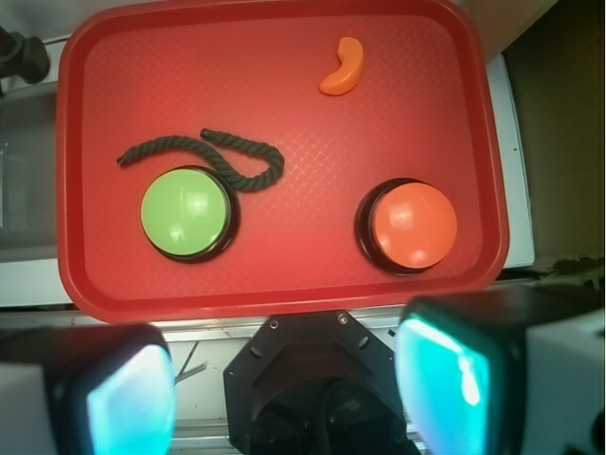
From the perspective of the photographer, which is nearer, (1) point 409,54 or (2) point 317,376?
(2) point 317,376

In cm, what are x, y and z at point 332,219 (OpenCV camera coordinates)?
(4.1, -1.2, 28.8)

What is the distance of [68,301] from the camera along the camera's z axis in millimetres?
282

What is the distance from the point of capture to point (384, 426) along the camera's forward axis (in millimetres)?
185

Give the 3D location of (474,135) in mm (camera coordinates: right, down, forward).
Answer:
(181, -94, 292)

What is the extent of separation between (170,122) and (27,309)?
8.97 inches

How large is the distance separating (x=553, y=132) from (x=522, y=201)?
70mm

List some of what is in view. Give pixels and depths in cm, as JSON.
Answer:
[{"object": "orange-topped button", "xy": [411, 226], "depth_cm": 25.4}, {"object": "pale green domed button", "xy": [187, 213], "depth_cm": 24.9}, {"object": "red tray", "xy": [284, 274], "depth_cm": 28.5}]

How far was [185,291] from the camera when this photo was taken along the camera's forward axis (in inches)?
11.12

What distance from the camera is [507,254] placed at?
293mm

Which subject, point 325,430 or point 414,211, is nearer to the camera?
point 325,430

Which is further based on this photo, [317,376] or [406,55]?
[406,55]

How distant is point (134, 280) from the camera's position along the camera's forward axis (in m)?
0.282

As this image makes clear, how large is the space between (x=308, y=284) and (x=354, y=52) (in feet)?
0.725

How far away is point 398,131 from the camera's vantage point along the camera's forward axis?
294 mm

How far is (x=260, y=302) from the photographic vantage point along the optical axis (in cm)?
27.2

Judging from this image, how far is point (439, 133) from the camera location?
29.5cm

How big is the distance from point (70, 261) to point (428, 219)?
1.024ft
